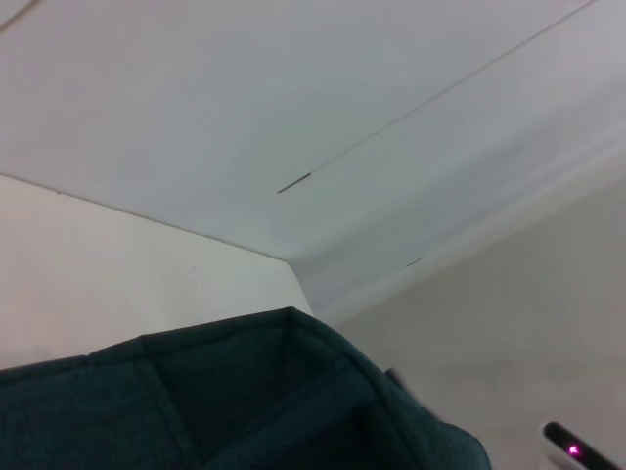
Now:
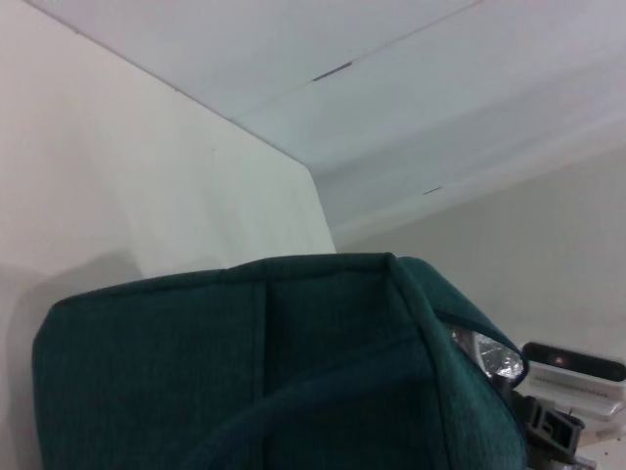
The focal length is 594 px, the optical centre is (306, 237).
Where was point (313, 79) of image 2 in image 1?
[278, 191]
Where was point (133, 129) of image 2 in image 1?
[118, 264]
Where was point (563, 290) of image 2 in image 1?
[552, 344]
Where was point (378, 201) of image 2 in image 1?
[359, 280]
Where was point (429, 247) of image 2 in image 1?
[417, 316]
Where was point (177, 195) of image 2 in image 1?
[163, 316]
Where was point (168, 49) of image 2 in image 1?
[144, 187]
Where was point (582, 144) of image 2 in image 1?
[543, 205]
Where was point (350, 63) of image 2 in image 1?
[310, 173]
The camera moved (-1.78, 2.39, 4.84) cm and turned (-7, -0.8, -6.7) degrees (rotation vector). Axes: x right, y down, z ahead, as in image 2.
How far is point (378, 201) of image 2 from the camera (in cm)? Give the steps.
In image 1: (359, 280)
Lens distortion: small
Corrected for the turn = (359, 280) rotated by (7, 0.8, 6.7) degrees = (366, 214)
Disparity in y = 214 - 201 = 13 px
Pixels from centre = 214 - 237 = -23 px
Depth = (focal length * move down - pixels from centre * move ahead) / disparity = (594 * 2.39 - (-23) * 4.84) / 13 = (1419.66 - (-111.32)) / 13 = 1530.98 / 13 = 117.8 cm
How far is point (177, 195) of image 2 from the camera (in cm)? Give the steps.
In image 1: (163, 316)
Lens distortion: small
Corrected for the turn = (163, 316) rotated by (7, 0.8, 6.7) degrees = (169, 226)
Disparity in y = 226 - 195 = 31 px
Pixels from centre = 226 - 237 = -11 px
Depth = (focal length * move down - pixels from centre * move ahead) / disparity = (594 * 2.39 - (-11) * 4.84) / 31 = (1419.66 - (-53.24)) / 31 = 1472.9 / 31 = 47.5 cm
